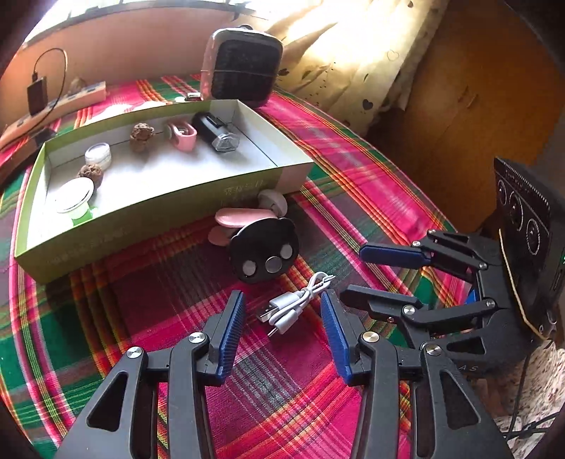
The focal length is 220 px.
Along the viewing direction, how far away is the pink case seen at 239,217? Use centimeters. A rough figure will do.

13cm.

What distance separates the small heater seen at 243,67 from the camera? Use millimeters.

The depth is 237mm.

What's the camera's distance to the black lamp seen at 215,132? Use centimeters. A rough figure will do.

Somewhere near 20cm.

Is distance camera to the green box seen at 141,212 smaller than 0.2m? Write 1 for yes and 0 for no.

1

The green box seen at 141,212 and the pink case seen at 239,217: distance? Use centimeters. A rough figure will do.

Around 6cm, point to point.

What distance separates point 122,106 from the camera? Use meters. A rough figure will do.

Looks like 0.22m.

